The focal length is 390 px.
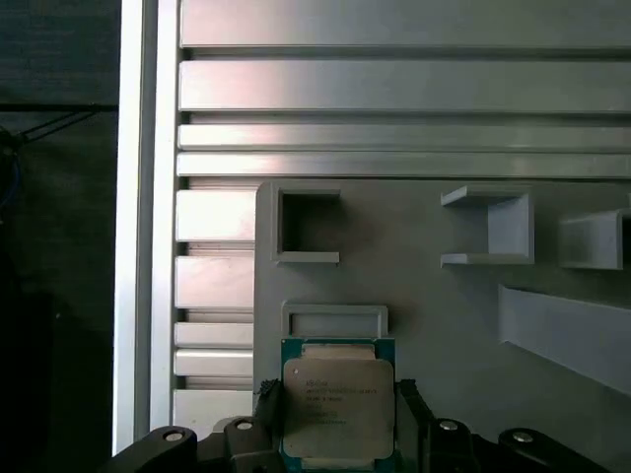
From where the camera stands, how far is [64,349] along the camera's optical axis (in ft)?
3.47

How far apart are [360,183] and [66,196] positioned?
3.671ft

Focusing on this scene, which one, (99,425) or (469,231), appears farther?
(99,425)

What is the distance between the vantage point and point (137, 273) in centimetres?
23.0

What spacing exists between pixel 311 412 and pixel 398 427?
0.106ft

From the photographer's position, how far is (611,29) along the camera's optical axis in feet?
0.75

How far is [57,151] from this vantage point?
1.09 meters

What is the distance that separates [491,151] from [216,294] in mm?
181

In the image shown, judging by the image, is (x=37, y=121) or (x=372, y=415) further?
(x=37, y=121)

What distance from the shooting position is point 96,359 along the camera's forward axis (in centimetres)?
105.3

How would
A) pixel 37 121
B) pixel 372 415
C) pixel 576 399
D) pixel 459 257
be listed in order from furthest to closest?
pixel 37 121 > pixel 576 399 > pixel 459 257 > pixel 372 415

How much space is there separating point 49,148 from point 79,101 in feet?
0.51

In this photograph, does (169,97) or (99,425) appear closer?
(169,97)

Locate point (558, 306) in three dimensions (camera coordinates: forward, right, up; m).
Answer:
(0.173, 0.109, -0.030)

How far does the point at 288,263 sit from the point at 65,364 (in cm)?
111.3

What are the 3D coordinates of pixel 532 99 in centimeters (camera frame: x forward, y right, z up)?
(22.8, 12.9, 8.3)

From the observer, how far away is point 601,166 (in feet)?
0.74

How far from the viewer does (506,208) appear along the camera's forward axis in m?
0.20

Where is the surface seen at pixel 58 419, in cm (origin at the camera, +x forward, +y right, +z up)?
(105.1, -69.3, -48.6)

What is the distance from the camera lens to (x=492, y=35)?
0.23 m

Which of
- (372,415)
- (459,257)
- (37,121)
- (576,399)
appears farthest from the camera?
(37,121)

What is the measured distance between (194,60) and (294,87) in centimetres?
6.5

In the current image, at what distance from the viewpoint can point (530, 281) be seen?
219 millimetres
